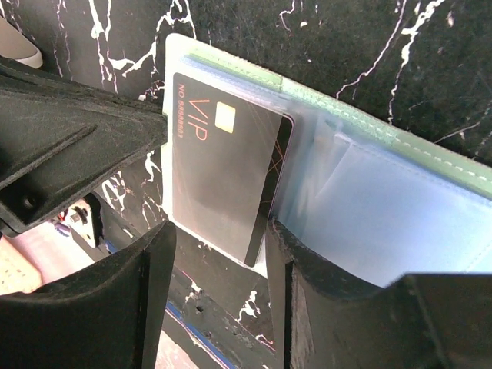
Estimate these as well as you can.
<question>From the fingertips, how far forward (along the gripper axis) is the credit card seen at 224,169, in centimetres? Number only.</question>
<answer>1.8</answer>
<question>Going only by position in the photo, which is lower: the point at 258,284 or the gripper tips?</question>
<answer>The point at 258,284</answer>
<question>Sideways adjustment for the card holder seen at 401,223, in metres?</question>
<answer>right: 0.064</answer>
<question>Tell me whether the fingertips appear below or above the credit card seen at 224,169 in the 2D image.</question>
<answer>Below</answer>
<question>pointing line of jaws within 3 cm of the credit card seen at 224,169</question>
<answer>Yes</answer>
